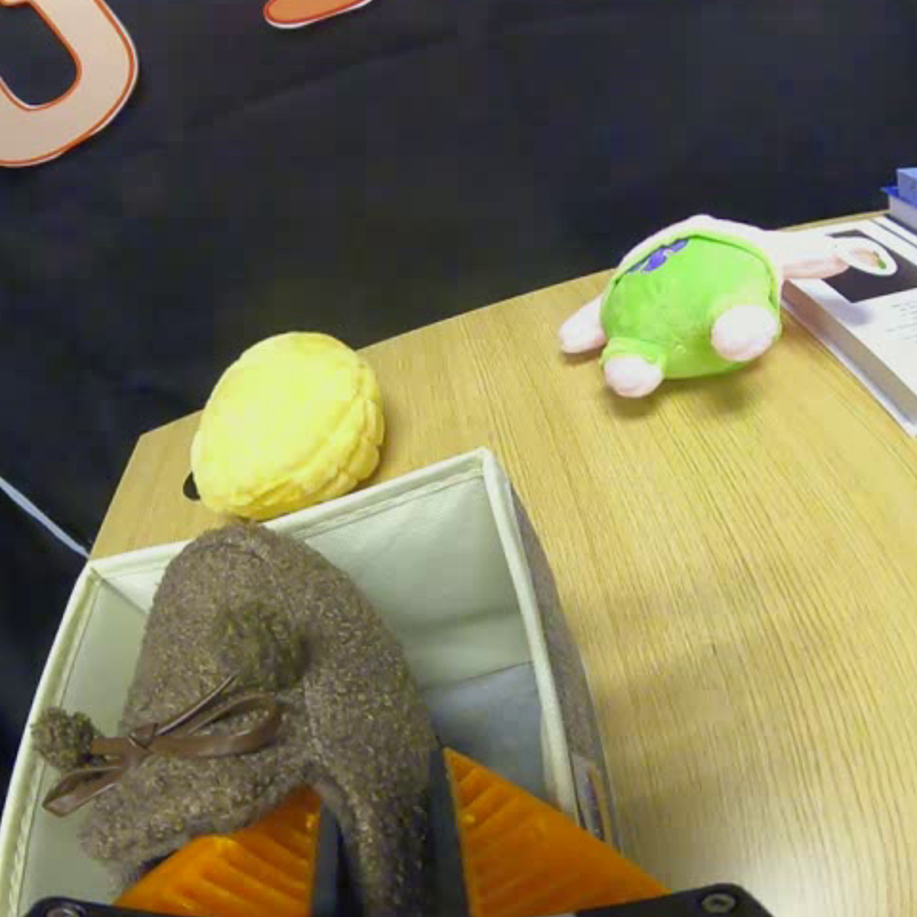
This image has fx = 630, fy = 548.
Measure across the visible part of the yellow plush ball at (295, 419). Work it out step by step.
Actual span: about 15.1 cm
Edges: (191, 454), (378, 392)
Span in the image = sqrt((378 - 191)^2 + (454 - 392)^2) = 197 px
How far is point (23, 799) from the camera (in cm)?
18.8
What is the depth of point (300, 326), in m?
0.733
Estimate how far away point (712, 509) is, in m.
0.350
